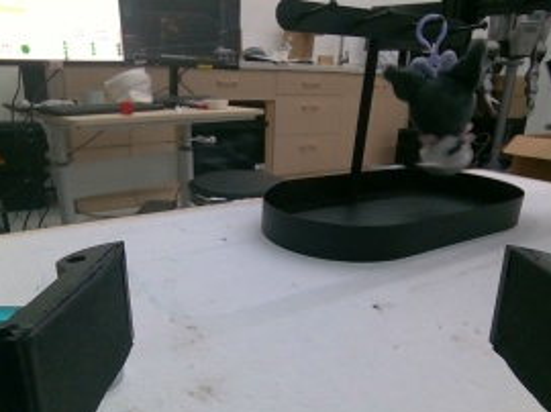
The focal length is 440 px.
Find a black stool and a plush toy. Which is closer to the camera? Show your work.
Black stool: pixel (223, 186), depth ~ 132.9 cm
Plush toy: pixel (437, 84), depth ~ 42.4 cm
Depths: 42.4 < 132.9
Answer: plush toy
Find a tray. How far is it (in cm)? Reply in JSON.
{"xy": [347, 209], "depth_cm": 48.0}
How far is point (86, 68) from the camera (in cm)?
179.6
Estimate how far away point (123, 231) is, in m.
0.391
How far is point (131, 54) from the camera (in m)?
1.743
